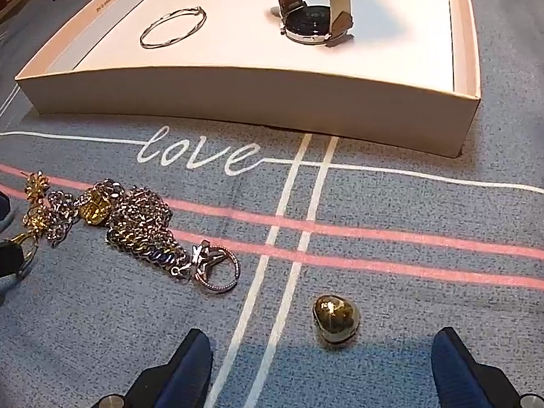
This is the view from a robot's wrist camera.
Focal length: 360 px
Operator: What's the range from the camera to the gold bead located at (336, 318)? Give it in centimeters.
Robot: 11.3
